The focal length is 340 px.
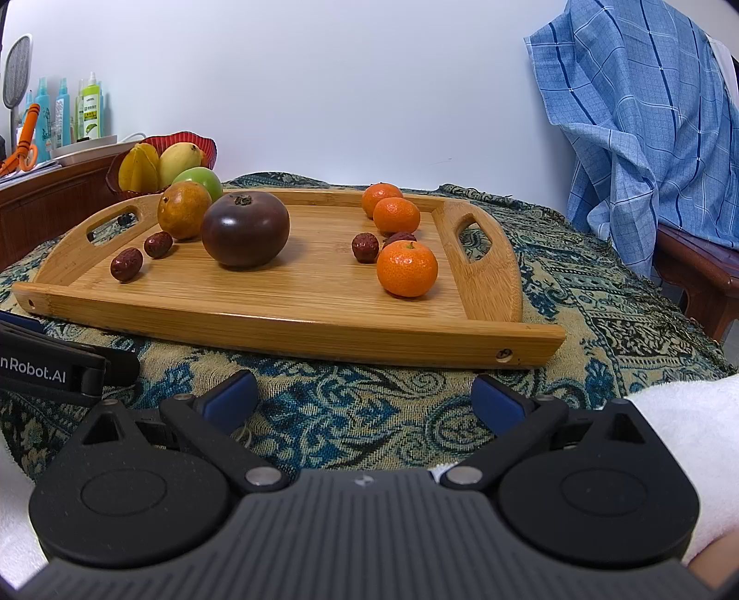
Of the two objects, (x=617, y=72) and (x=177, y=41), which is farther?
(x=177, y=41)

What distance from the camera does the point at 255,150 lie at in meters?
0.706

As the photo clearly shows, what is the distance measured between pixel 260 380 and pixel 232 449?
9.4 centimetres

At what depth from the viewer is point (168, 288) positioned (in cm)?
20.7

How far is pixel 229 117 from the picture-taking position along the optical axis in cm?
67.1

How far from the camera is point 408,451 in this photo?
0.424 feet

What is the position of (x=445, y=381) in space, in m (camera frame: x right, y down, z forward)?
(0.038, 0.042, 0.160)

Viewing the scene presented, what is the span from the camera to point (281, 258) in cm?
25.0

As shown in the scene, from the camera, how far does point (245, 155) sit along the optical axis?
28.05 inches

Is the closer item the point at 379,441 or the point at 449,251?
the point at 379,441

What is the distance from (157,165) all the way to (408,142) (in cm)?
49.7

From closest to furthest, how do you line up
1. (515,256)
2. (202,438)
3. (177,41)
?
1. (202,438)
2. (515,256)
3. (177,41)

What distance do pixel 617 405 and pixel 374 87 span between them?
72.9cm

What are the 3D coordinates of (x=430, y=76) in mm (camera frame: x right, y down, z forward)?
(135, -458, 610)

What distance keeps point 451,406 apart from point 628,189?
0.532 meters

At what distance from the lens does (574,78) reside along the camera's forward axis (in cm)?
53.2

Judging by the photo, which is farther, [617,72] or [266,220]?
[617,72]

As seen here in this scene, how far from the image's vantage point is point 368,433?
0.137 meters

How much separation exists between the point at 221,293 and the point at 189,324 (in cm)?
4.5

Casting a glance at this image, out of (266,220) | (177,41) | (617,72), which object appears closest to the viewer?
(266,220)

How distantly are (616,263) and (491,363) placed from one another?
0.981 feet

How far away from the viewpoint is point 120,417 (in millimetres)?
66

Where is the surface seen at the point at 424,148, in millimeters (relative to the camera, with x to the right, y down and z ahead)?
(124, -313, 684)
